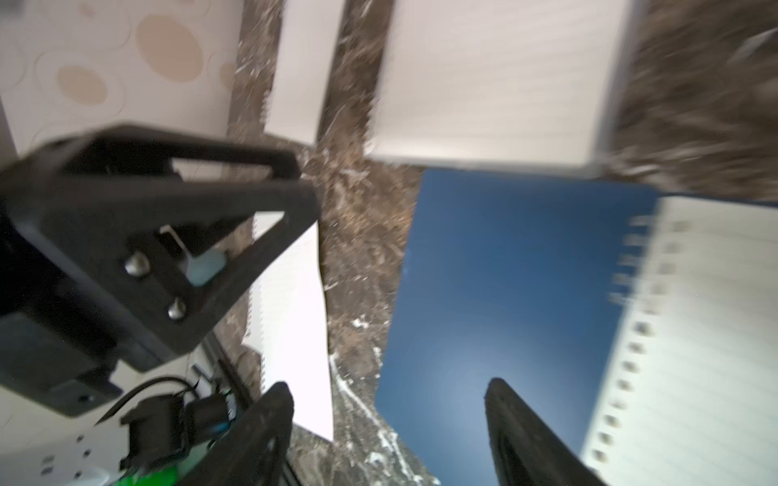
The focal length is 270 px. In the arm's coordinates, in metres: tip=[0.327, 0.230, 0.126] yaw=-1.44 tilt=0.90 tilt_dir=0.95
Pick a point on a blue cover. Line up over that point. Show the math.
Blue cover: at (503, 309)
Going straight down, the gripper lands at: (506, 338)
Error right in the picture ≈ -0.002 m
Error up in the picture ≈ 0.017 m
Picture right, in the arm's axes = (cos(yaw), sin(yaw)) = (cos(-1.44), sin(-1.44)) = (0.130, -0.991)
Picture up, in the arm's axes = (-sin(yaw), cos(yaw)) = (0.991, 0.130)
Move = error right * picture right + error up * picture up = -0.002 * (0.130, -0.991) + 0.017 * (0.991, 0.130) = (0.017, 0.004) m
Target = tip + move = (0.327, 0.230) + (0.017, 0.004) = (0.344, 0.234) m
Distance to move = sqrt(0.017^2 + 0.004^2) = 0.017 m
Already lined up (within 0.02 m)? 0.017 < 0.02, so yes
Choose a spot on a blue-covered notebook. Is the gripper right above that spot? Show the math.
Blue-covered notebook: at (595, 292)
Going straight down, the gripper lands at: (506, 338)
Error right in the picture ≈ 0.048 m
Error up in the picture ≈ 0.031 m
Picture right, in the arm's axes = (cos(yaw), sin(yaw)) = (cos(-1.44), sin(-1.44)) = (0.130, -0.991)
Picture up, in the arm's axes = (-sin(yaw), cos(yaw)) = (0.991, 0.130)
Move = error right * picture right + error up * picture up = 0.048 * (0.130, -0.991) + 0.031 * (0.991, 0.130) = (0.037, -0.044) m
Target = tip + move = (0.327, 0.230) + (0.037, -0.044) = (0.364, 0.186) m
Distance to move = sqrt(0.037^2 + (-0.044)^2) = 0.057 m
Lined up (within 0.02 m)? 0.057 >= 0.02, so no
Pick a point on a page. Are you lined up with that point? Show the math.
Page: at (685, 419)
Going straight down, the gripper lands at: (506, 338)
Error right in the picture ≈ 0.079 m
Error up in the picture ≈ -0.021 m
Picture right, in the arm's axes = (cos(yaw), sin(yaw)) = (cos(-1.44), sin(-1.44)) = (0.130, -0.991)
Picture up, in the arm's axes = (-sin(yaw), cos(yaw)) = (0.991, 0.130)
Move = error right * picture right + error up * picture up = 0.079 * (0.130, -0.991) + (-0.021) * (0.991, 0.130) = (-0.011, -0.081) m
Target = tip + move = (0.327, 0.230) + (-0.011, -0.081) = (0.316, 0.149) m
Distance to move = sqrt((-0.011)^2 + (-0.081)^2) = 0.082 m
Lined up (within 0.02 m)? 0.082 >= 0.02, so no
